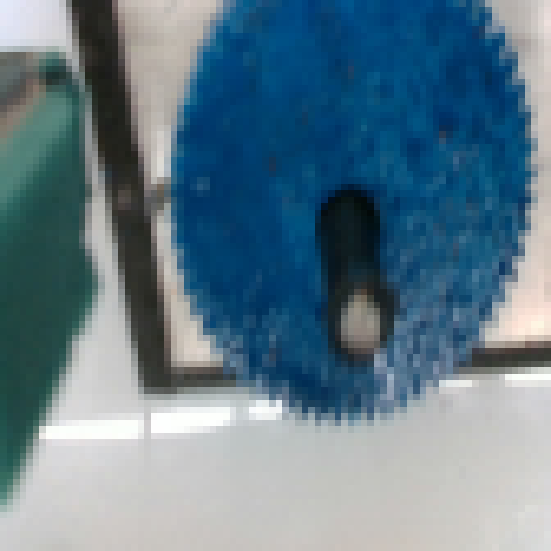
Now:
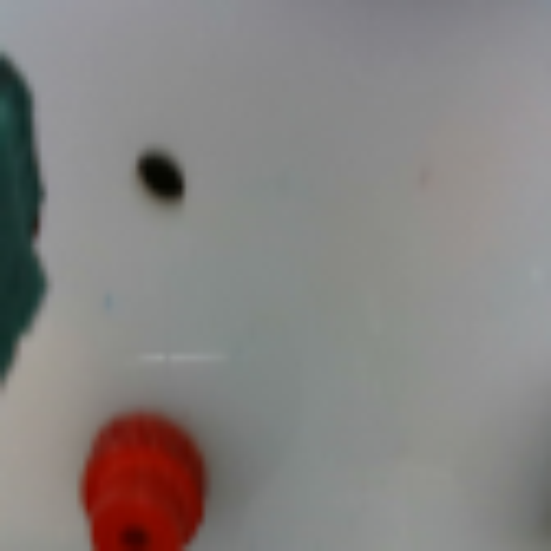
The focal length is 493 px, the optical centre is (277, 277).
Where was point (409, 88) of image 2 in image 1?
out of view
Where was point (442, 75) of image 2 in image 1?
out of view
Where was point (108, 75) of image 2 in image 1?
out of view
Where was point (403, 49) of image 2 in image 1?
out of view
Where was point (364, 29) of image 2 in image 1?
out of view
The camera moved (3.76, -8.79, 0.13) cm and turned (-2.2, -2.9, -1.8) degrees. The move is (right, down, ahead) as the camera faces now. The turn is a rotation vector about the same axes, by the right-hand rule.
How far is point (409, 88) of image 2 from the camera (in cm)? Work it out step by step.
Same point in image 1: out of view, so can't triangulate
Estimated depth ≈ 23.4 cm
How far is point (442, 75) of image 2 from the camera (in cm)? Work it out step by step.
Same point in image 1: out of view, so can't triangulate
Estimated depth ≈ 23.1 cm
